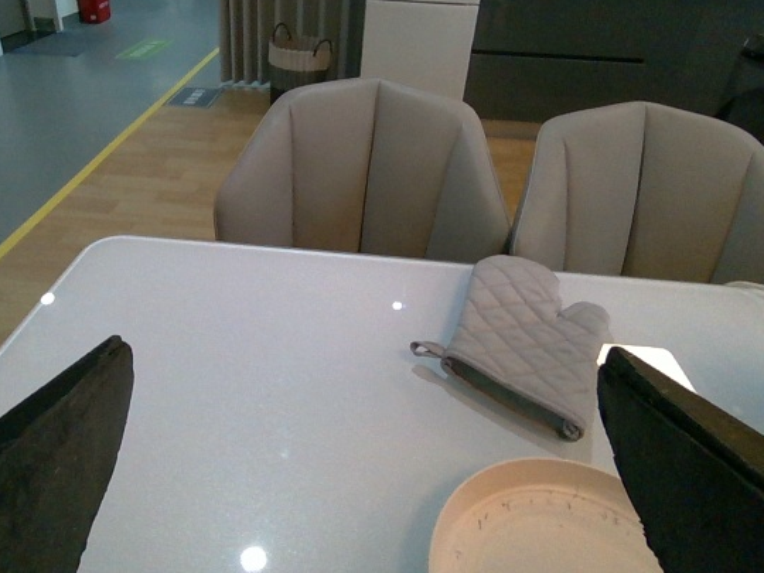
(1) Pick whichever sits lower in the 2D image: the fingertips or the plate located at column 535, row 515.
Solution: The plate located at column 535, row 515
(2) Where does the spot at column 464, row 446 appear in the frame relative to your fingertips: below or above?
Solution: Below
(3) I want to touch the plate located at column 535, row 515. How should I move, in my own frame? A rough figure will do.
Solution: Right by 166 millimetres, down by 332 millimetres, forward by 192 millimetres
